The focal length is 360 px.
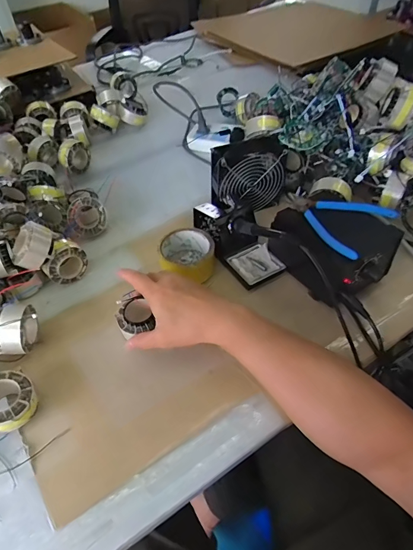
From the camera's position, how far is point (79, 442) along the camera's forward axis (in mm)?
414

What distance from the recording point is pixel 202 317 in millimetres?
421

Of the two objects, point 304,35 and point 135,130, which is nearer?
point 135,130

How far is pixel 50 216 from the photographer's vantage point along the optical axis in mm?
671

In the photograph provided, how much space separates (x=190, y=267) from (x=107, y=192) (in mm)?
276

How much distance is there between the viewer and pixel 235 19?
1.365 metres

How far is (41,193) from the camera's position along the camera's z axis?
66.0cm

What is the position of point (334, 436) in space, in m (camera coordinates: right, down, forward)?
(0.136, 0.173, 0.380)

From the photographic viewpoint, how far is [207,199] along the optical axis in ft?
2.327

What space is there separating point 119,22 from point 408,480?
2339mm

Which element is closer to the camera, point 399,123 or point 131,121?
point 399,123

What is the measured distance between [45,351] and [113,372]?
113 millimetres

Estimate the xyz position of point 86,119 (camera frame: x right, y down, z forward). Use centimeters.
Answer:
(-29.3, -37.4, 90.6)

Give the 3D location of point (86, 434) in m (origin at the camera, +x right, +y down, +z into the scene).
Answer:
(-0.145, 0.194, 0.420)

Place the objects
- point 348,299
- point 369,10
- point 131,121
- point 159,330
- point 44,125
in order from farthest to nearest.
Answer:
point 369,10
point 131,121
point 44,125
point 348,299
point 159,330

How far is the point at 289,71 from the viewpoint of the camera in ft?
3.502

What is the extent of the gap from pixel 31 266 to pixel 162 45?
43.61 inches

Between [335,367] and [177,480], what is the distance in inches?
8.37

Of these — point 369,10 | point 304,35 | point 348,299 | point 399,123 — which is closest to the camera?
point 348,299

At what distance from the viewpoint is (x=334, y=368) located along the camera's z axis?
39.2cm

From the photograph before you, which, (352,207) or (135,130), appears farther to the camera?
(135,130)

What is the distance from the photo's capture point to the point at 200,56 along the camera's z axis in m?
1.207

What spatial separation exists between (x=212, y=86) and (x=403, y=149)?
2.055 feet
